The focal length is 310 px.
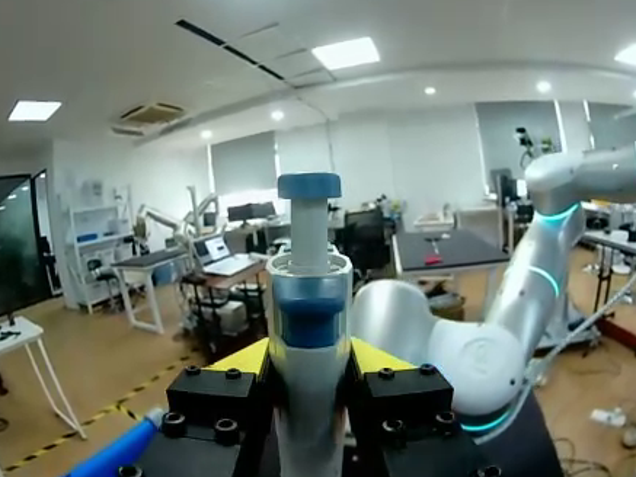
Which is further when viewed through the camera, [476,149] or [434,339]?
[476,149]

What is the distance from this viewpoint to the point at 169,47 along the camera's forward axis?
6.576 ft

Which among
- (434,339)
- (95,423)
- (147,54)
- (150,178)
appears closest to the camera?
(434,339)

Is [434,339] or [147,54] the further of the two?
[147,54]

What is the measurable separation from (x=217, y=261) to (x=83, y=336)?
2100 mm

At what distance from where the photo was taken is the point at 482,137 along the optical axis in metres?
4.547

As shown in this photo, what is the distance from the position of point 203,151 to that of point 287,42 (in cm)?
445.2

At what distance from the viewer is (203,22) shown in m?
1.771

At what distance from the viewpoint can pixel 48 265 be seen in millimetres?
3973

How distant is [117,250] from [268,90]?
10.927ft

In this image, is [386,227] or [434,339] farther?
[386,227]

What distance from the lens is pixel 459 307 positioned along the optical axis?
6.974 ft

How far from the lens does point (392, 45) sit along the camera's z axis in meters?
2.614

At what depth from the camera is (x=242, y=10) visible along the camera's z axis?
1.738 meters

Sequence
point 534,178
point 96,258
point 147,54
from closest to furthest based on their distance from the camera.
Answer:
1. point 534,178
2. point 147,54
3. point 96,258

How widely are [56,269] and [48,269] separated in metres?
0.159

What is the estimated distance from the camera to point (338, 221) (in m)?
4.383

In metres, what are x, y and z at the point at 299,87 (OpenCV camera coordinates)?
(-0.235, -1.951, 3.669)

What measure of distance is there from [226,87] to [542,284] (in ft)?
12.382

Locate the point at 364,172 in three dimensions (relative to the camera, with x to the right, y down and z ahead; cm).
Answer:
(80.4, -113.0, 518.2)

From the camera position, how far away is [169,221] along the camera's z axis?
259.3cm

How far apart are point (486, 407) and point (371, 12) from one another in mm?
2613

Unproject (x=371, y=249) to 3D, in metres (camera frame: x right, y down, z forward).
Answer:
(0.567, 0.117, 3.223)
